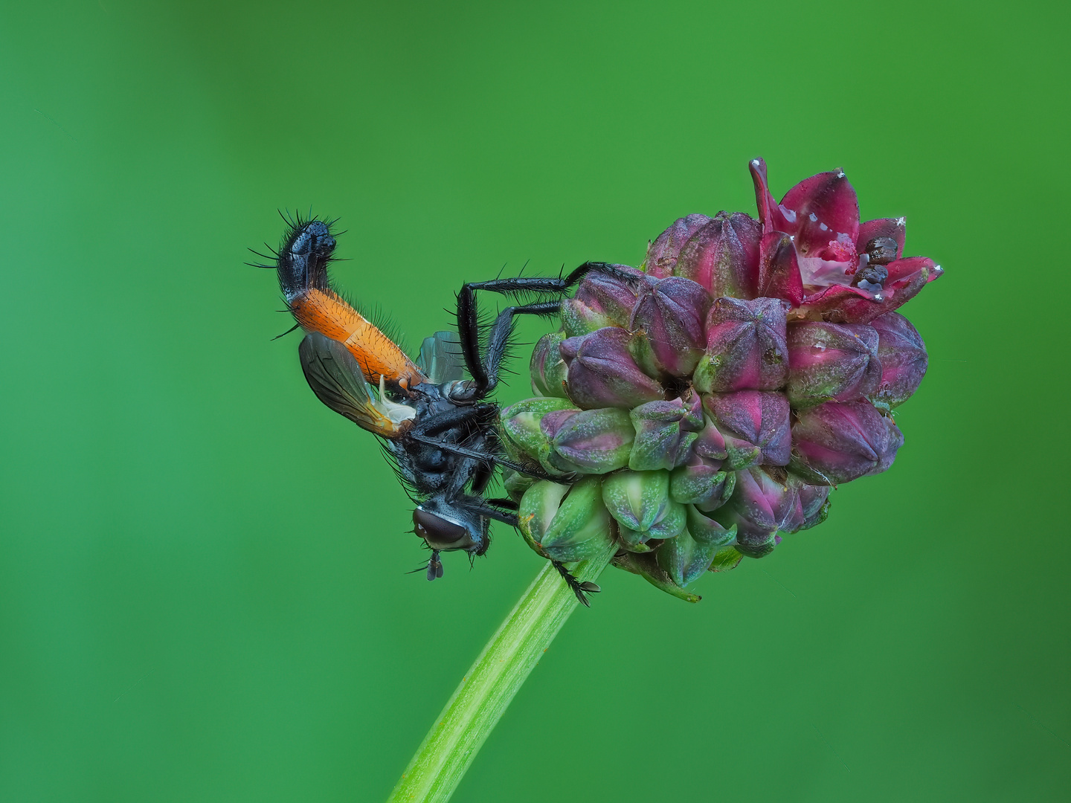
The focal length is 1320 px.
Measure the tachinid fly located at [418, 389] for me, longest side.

0.5 inches.

